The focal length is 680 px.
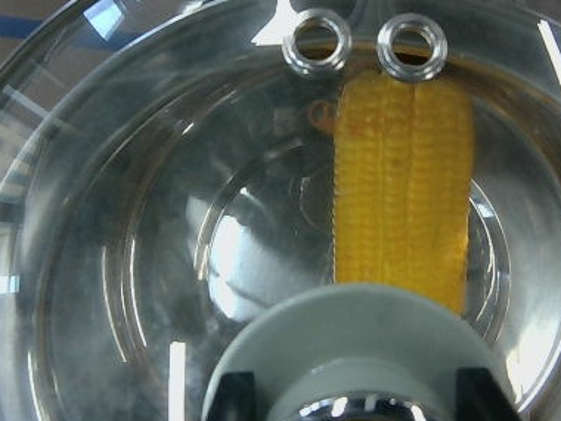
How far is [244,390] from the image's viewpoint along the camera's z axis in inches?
5.85

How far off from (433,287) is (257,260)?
0.08 meters

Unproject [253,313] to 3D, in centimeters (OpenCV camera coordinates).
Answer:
(-1.1, 4.2, 28.5)

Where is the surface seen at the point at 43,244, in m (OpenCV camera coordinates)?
(-0.072, 0.010, 0.213)

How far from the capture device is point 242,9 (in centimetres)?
19.1

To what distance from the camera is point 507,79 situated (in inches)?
7.97

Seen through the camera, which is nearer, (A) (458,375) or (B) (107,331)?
(A) (458,375)

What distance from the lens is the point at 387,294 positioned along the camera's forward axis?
15.4cm

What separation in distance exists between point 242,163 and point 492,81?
10.0 cm

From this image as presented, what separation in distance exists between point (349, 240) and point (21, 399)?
0.12m

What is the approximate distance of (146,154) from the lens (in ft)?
0.74

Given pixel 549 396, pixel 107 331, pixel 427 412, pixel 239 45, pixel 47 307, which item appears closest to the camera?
pixel 427 412

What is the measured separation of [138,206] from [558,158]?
14.9 centimetres

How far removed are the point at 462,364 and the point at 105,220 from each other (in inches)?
5.09

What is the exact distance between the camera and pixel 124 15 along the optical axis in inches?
7.19

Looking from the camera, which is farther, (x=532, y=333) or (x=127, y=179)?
(x=532, y=333)

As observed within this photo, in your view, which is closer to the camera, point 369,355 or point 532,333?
point 369,355

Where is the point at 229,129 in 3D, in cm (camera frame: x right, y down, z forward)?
(-1.8, -2.9, 24.5)

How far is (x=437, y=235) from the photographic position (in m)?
0.24

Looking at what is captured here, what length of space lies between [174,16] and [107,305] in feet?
0.36

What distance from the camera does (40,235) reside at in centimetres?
21.1

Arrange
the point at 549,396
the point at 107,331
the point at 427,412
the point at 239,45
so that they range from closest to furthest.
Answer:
the point at 427,412, the point at 239,45, the point at 107,331, the point at 549,396

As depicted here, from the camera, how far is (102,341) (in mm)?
246
